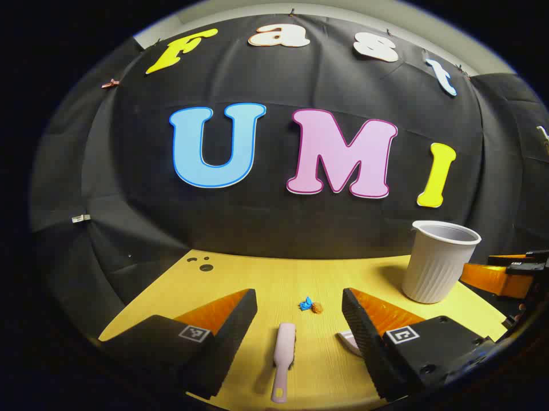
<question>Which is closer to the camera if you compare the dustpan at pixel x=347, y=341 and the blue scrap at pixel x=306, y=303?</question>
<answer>dustpan</answer>
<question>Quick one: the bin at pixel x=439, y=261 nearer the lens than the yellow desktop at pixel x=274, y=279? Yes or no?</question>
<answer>Yes.</answer>
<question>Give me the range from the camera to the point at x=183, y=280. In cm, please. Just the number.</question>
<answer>54.0</answer>
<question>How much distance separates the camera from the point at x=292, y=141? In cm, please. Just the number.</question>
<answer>54.9</answer>
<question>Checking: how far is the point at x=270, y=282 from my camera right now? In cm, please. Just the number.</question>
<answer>56.0</answer>
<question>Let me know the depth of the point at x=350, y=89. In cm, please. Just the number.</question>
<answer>45.9</answer>
